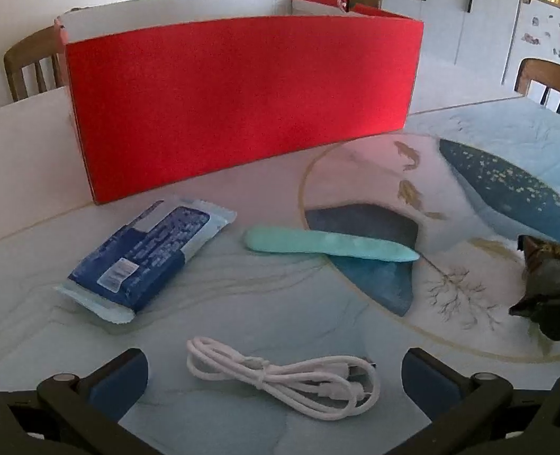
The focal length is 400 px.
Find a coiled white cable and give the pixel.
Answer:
[285,378]

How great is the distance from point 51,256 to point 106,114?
0.290ft

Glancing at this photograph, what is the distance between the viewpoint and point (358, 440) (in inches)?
5.18

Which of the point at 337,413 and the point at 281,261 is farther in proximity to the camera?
the point at 281,261

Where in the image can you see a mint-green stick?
(329, 243)

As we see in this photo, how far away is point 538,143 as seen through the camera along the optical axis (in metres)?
0.39

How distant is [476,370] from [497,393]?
9.4cm

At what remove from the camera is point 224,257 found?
20.9 centimetres

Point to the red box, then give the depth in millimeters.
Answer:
(242, 90), 247 millimeters

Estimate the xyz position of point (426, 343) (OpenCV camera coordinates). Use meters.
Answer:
(0.068, 0.053, 0.170)

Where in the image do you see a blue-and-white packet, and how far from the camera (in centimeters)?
(144,265), 18.1 centimeters

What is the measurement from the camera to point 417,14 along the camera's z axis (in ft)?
7.19

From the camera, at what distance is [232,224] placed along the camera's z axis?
23.0 centimetres

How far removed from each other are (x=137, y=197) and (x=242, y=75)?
0.340 feet

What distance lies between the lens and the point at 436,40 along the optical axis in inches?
84.83

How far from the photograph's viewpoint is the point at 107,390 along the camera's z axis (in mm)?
97

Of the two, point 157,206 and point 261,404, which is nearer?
point 261,404

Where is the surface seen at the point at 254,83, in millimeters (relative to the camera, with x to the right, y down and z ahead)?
(-17, -95, 249)

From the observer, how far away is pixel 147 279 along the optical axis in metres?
0.18

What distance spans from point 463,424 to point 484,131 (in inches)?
15.67

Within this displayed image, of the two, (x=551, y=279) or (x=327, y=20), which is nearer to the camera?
(x=551, y=279)

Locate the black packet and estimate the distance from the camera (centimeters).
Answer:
[554, 269], 17.1 centimeters
